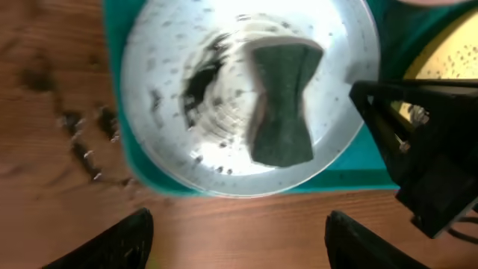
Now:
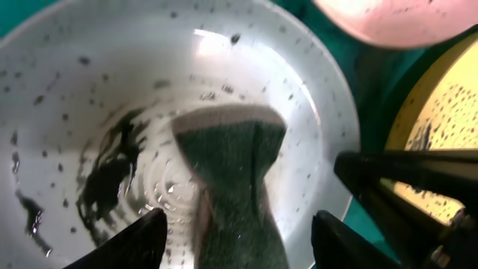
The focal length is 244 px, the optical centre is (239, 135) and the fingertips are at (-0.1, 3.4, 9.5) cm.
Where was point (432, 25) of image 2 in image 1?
out of view
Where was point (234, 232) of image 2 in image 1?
[281, 118]
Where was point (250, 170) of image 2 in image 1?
[296, 79]
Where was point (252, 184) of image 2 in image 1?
[296, 89]
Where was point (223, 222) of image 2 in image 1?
[274, 113]
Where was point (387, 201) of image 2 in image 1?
[387, 120]
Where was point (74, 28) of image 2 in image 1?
out of view
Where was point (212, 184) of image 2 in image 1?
[270, 88]
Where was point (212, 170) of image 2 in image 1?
[272, 76]
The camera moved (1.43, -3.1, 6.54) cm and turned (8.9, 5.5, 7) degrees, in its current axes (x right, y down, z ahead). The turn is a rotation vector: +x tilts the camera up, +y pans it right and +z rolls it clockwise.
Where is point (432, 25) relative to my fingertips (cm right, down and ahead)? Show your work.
Match in image 1: out of view, so can't triangulate
Depth ≈ 13.4 cm
Right of the camera ≈ 10.7 cm
Down from the camera ≈ -6.2 cm
From the fingertips = (right, down, depth) - fingertips = (10.7, -6.2, 13.4) - (-0.1, 3.4, 9.5) = (10.8, -9.6, 3.9) cm
Would closing now pinch that exact spot? no
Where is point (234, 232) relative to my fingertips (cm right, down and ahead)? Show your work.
Match in image 1: (281, 118)
Lens distortion: small
With the camera's turn undone = (281, 118) rotated by (-8.9, -5.5, -7) degrees = (257, 152)
Disparity in y = 152 - 232 = -80 px
Pixels from centre = 152 - 135 = 17 px
Depth = (focal length × move down - pixels from centre × move ahead) / disparity = (244 × (-3.1) - 17 × 6.54) / (-80) = (-756.4 - 111.18) / (-80) = -867.58 / (-80) = 10.8 cm
Right of the camera = (x - centre x) × depth / focal length = (234 - 239) × 10.8 / 244 = -0.2 cm
Down from the camera = (y - centre y) × depth / focal length = (232 - 135) × 10.8 / 244 = 4.3 cm
From the fingertips = (right, down, depth) - fingertips = (-0.2, 4.3, 10.8) - (-0.1, 3.4, 9.5) = (-0.1, 0.9, 1.3) cm
Would closing now pinch that exact spot? maybe
